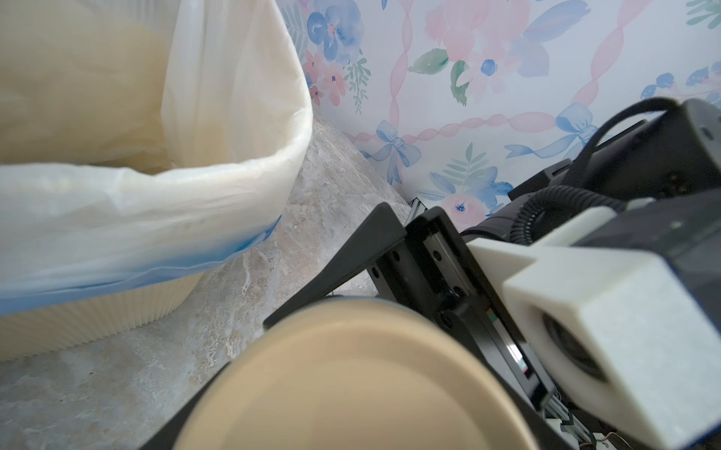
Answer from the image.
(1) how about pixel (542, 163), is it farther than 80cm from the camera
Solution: No.
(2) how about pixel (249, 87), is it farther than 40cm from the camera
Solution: No.
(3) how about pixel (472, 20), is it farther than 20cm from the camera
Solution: Yes.
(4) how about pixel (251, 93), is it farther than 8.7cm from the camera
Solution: Yes.
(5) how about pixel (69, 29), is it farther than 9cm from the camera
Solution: Yes.
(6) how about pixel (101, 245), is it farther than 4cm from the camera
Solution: Yes.
